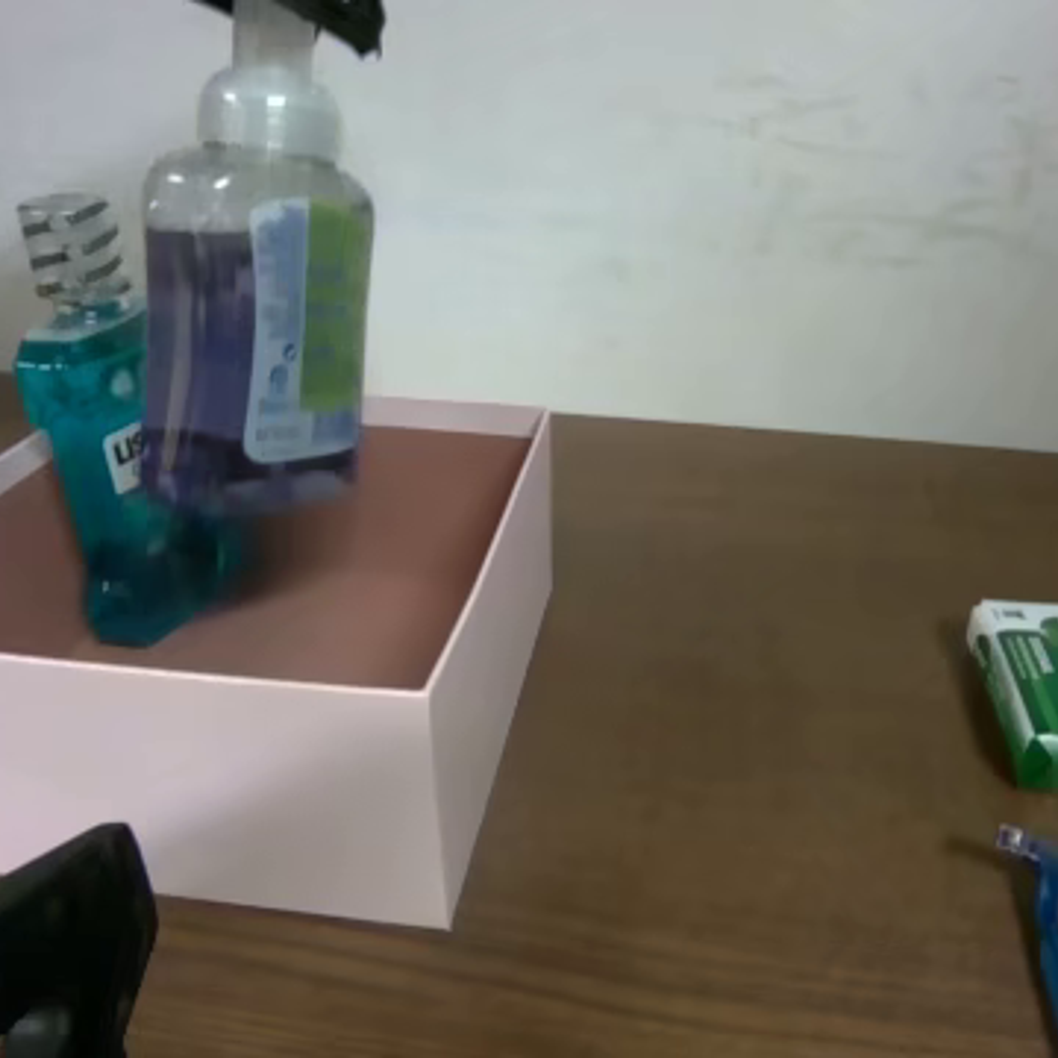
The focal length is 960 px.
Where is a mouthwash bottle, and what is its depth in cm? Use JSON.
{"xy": [163, 559], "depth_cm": 38.5}
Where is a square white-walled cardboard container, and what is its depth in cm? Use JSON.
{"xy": [301, 792], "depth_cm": 25.9}
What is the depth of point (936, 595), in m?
0.457
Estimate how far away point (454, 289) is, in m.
0.610
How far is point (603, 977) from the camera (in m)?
0.276
